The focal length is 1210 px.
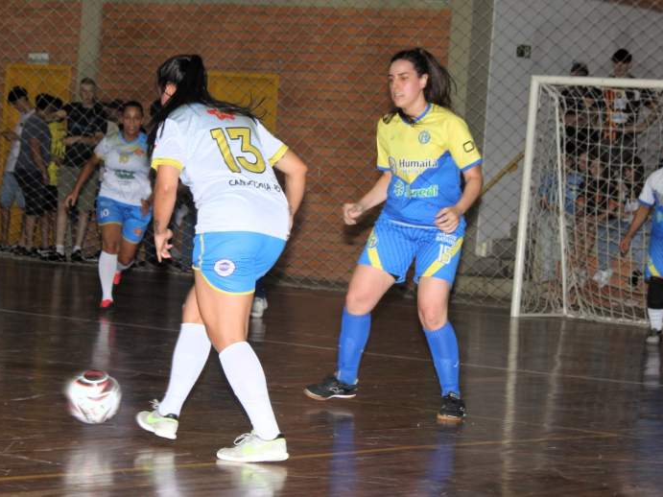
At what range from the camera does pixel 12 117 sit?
1851 cm

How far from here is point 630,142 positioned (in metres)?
14.4

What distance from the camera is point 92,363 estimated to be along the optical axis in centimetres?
772

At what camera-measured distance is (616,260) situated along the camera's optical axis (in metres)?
13.9

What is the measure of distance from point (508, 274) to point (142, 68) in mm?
6173

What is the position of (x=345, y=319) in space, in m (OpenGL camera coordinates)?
(0.08, -0.40, -6.82)

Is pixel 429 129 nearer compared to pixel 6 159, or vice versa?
pixel 429 129

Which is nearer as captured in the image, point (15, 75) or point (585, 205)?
point (585, 205)

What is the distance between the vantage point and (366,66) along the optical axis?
1556 cm

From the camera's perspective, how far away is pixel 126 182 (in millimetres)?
11095

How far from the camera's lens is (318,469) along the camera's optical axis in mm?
4994

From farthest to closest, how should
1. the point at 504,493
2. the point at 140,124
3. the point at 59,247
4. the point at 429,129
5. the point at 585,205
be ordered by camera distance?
the point at 59,247, the point at 585,205, the point at 140,124, the point at 429,129, the point at 504,493

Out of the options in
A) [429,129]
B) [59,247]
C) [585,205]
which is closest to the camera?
[429,129]

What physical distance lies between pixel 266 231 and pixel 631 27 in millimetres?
13554

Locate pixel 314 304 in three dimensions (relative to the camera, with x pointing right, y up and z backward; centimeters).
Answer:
(-18, -59, -1280)

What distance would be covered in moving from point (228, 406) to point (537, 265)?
24.9ft

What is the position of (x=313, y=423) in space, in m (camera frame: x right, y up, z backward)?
(-0.09, -0.87, -6.07)

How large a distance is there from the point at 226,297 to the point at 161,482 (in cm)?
81

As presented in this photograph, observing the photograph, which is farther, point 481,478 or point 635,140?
point 635,140

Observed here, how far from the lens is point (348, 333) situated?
6.84m

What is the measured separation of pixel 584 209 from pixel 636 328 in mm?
1742

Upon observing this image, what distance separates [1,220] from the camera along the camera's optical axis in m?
17.8

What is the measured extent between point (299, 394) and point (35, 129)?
10594mm
